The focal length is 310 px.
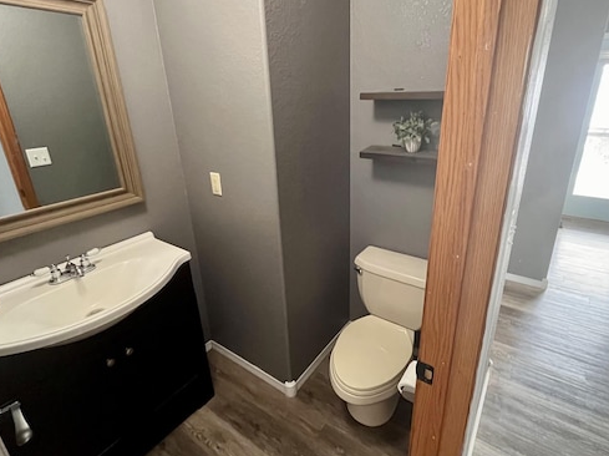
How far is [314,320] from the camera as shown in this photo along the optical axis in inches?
70.2

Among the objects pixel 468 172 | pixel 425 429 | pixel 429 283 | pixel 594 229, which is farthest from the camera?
pixel 594 229

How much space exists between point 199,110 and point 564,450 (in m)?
2.26

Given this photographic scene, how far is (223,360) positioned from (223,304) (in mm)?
404

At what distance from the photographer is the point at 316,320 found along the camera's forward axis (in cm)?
181

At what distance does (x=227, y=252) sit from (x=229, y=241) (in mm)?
77

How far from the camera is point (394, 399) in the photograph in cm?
156

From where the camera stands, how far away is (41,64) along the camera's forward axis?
118cm

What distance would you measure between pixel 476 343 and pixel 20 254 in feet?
5.14

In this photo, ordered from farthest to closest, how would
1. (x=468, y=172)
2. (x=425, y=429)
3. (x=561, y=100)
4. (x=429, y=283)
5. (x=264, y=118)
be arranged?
1. (x=561, y=100)
2. (x=264, y=118)
3. (x=425, y=429)
4. (x=429, y=283)
5. (x=468, y=172)

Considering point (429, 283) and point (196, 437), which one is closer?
point (429, 283)

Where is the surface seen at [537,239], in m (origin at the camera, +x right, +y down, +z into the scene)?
(1.82, 0.08, 2.33)

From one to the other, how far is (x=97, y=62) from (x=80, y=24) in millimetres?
141

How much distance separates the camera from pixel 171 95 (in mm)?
1512

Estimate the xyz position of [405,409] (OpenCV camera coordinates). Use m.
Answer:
(0.53, 0.93, 1.67)

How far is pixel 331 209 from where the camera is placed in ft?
5.51

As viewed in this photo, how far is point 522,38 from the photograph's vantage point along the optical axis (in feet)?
1.23

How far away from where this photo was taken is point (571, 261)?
281cm

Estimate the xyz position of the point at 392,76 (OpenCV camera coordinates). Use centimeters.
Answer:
(44, -75, 146)

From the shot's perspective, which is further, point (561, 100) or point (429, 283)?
point (561, 100)

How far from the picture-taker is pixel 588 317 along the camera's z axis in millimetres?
2117

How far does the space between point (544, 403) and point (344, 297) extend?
117 cm

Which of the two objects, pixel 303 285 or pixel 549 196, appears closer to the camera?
pixel 303 285
